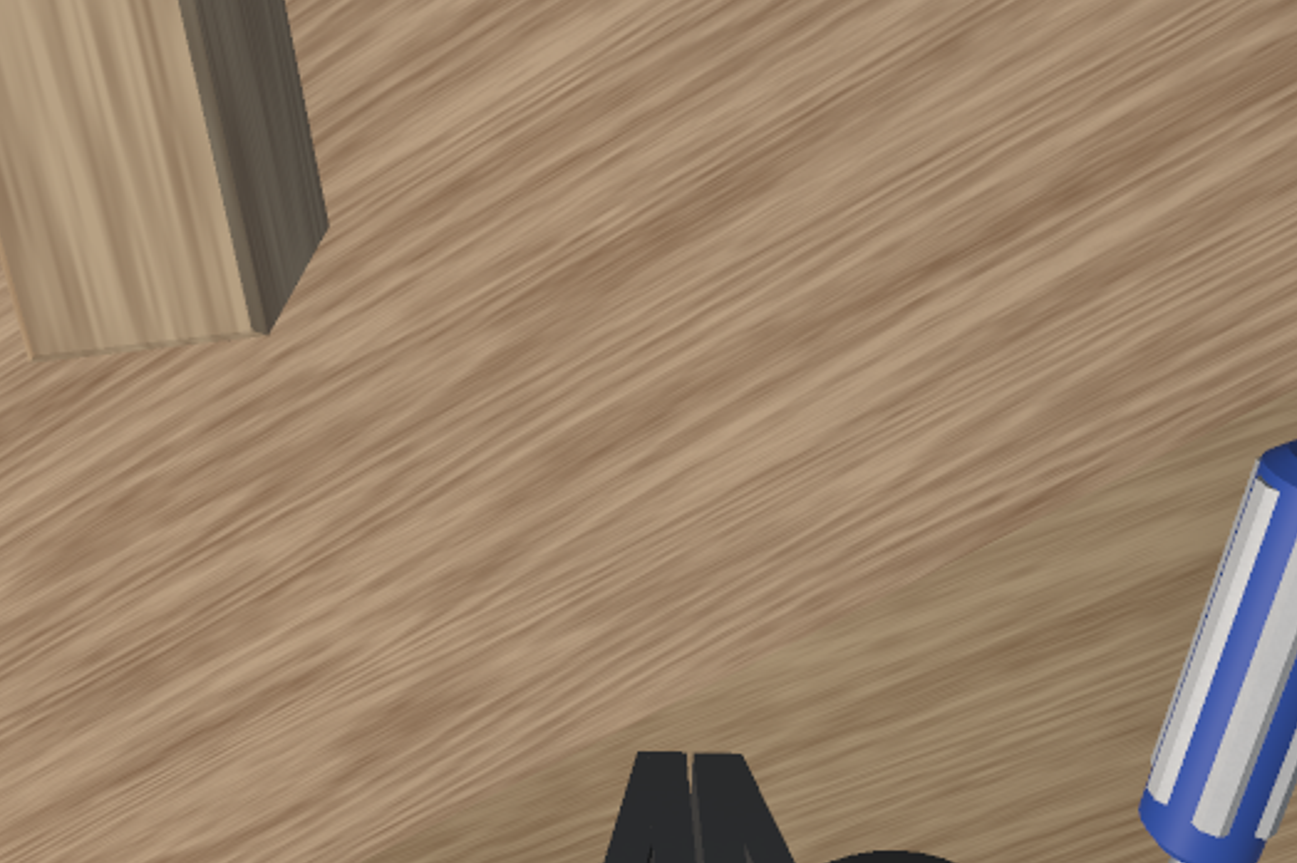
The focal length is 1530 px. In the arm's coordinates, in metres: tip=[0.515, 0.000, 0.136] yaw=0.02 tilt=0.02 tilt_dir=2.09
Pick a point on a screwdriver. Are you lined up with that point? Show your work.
Screwdriver: pixel (1261, 663)
Where the gripper would land: (653, 321)
Gap right in the image: about 0.096 m
Gap up in the image: about -0.049 m
Image right, in the arm's axes = (cos(yaw), sin(yaw)) = (cos(0.02), sin(0.02)) = (1.000, 0.020)
Image up, in the arm's axes = (-sin(yaw), cos(yaw)) = (-0.020, 1.000)
Move = gap right * image right + gap up * image up = 0.096 * (1.000, 0.020) + (-0.049) * (-0.020, 1.000) = (0.097, -0.047) m
New position = tip + move = (0.515, 0.000) + (0.097, -0.047) = (0.612, -0.047) m
Distance to move = sqrt(0.097^2 + (-0.047)^2) = 0.108 m
Lined up (within 0.02 m)? 0.108 >= 0.02, so no
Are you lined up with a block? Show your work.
Block: pixel (125, 88)
Where the gripper would land: (653, 321)
Gap right in the image: about -0.065 m
Gap up in the image: about 0.046 m
Image right, in the arm's axes = (cos(yaw), sin(yaw)) = (cos(0.02), sin(0.02)) = (1.000, 0.020)
Image up, in the arm's axes = (-sin(yaw), cos(yaw)) = (-0.020, 1.000)
Move = gap right * image right + gap up * image up = -0.065 * (1.000, 0.020) + 0.046 * (-0.020, 1.000) = (-0.066, 0.045) m
New position = tip + move = (0.515, 0.000) + (-0.066, 0.045) = (0.449, 0.045) m
Distance to move = sqrt((-0.066)^2 + 0.045^2) = 0.080 m
Lined up (within 0.02 m)? 0.080 >= 0.02, so no
